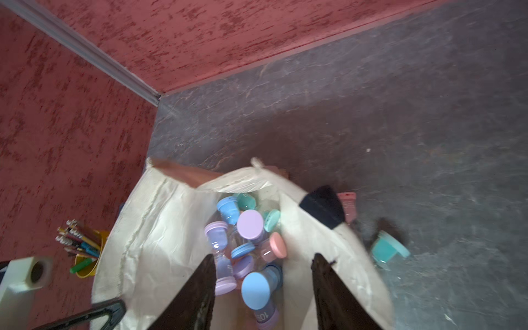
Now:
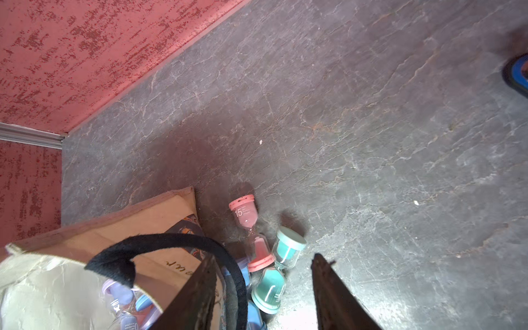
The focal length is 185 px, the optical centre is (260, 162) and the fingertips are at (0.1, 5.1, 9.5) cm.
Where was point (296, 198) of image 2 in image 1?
[399, 211]
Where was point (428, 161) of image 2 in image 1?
out of view
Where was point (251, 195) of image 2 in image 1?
[355, 194]
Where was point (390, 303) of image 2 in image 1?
out of view
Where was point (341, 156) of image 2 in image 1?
[459, 186]
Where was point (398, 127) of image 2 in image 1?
out of view
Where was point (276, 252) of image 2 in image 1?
[372, 252]
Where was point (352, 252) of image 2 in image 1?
[455, 278]
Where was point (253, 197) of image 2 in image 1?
[355, 196]
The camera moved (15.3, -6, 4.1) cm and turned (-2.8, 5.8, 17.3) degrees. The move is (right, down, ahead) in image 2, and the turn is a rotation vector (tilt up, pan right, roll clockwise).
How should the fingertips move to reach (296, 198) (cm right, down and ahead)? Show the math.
Match in image 1: (399, 211)
Lens distortion: small
With the camera's turn undone = (399, 211) rotated by (2.8, -5.8, -17.3) degrees = (377, 161)
Parallax in x = 377 - 296 = 81 px
Pixels from centre = 377 - 260 = 117 px
Depth = (focal length * move right - pixels from centre * move ahead) / parallax = (185 * 15.3 - 117 * 4.1) / 81 = (2830.5 - 479.7) / 81 = 2350.8 / 81 = 29.0 cm
Right of the camera ~ 5.6 cm
Down from the camera ~ 5.4 cm
Offset = (right, down, depth) - fingertips = (5.6, 5.4, 29.0) - (0.1, 5.1, 9.5) = (5.5, 0.3, 19.5) cm
If I closed now, would that point be between the fingertips? no
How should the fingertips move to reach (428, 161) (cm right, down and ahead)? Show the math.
Match in image 1: out of view, so can't triangulate
Depth ~ 23.7 cm
Right of the camera = (x - centre x) * depth / focal length = (428 - 260) * 23.7 / 185 = 21.5 cm
Down from the camera = (y - centre y) * depth / focal length = (161 - 162) * 23.7 / 185 = -0.1 cm
Offset = (right, down, depth) - fingertips = (21.5, -0.1, 23.7) - (0.1, 5.1, 9.5) = (21.4, -5.2, 14.2) cm
If I closed now, would that point be between the fingertips? no
